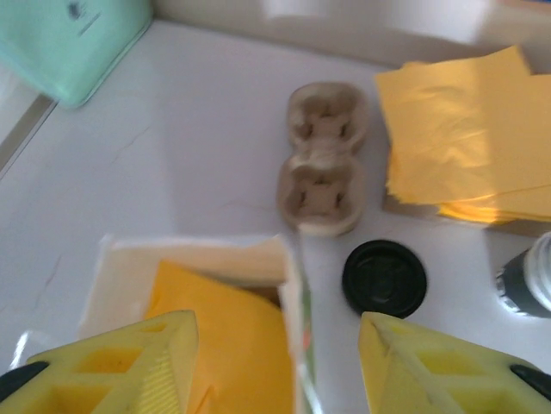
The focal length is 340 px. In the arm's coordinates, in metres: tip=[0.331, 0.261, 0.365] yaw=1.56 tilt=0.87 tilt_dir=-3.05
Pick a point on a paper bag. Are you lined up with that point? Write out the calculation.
Paper bag: pixel (293, 285)
Spot straight below the gripper: (298, 337)
Offset right in the image ≈ -0.002 m
Offset up in the image ≈ 0.028 m
Image right, in the arm's axes = (cos(yaw), sin(yaw)) = (cos(1.56), sin(1.56)) = (0.011, 1.000)
Image up, in the arm's axes = (-sin(yaw), cos(yaw)) = (-1.000, 0.011)
Move = offset right × image right + offset up × image up = -0.002 × (0.011, 1.000) + 0.028 × (-1.000, 0.011) = (-0.028, -0.002) m
New position = tip + move = (0.331, 0.261) + (-0.028, -0.002) = (0.303, 0.259) m
Length of the move = √((-0.028)² + (-0.002)²) = 0.028 m
Lined up (within 0.02 m)? 0.028 ≥ 0.02, so no
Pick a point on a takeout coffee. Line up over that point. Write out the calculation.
Takeout coffee: pixel (384, 278)
Spot straight below the gripper: (298, 337)
Offset right in the image ≈ 0.086 m
Offset up in the image ≈ 0.069 m
Image right, in the arm's axes = (cos(yaw), sin(yaw)) = (cos(1.56), sin(1.56)) = (0.011, 1.000)
Image up, in the arm's axes = (-sin(yaw), cos(yaw)) = (-1.000, 0.011)
Move = offset right × image right + offset up × image up = 0.086 × (0.011, 1.000) + 0.069 × (-1.000, 0.011) = (-0.068, 0.087) m
New position = tip + move = (0.331, 0.261) + (-0.068, 0.087) = (0.263, 0.348) m
Length of the move = √((-0.068)² + 0.087²) = 0.110 m
Lined up before moving (within 0.02 m)? 0.110 ≥ 0.02, so no
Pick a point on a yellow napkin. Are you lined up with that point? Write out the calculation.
Yellow napkin: pixel (232, 345)
Spot straight below the gripper: (298, 337)
Offset right in the image ≈ -0.060 m
Offset up in the image ≈ -0.004 m
Image right, in the arm's axes = (cos(yaw), sin(yaw)) = (cos(1.56), sin(1.56)) = (0.011, 1.000)
Image up, in the arm's axes = (-sin(yaw), cos(yaw)) = (-1.000, 0.011)
Move = offset right × image right + offset up × image up = -0.060 × (0.011, 1.000) + (-0.004) × (-1.000, 0.011) = (0.003, -0.060) m
New position = tip + move = (0.331, 0.261) + (0.003, -0.060) = (0.334, 0.201) m
Length of the move = √(0.003² + (-0.060)²) = 0.060 m
Lined up (within 0.02 m)? 0.060 ≥ 0.02, so no
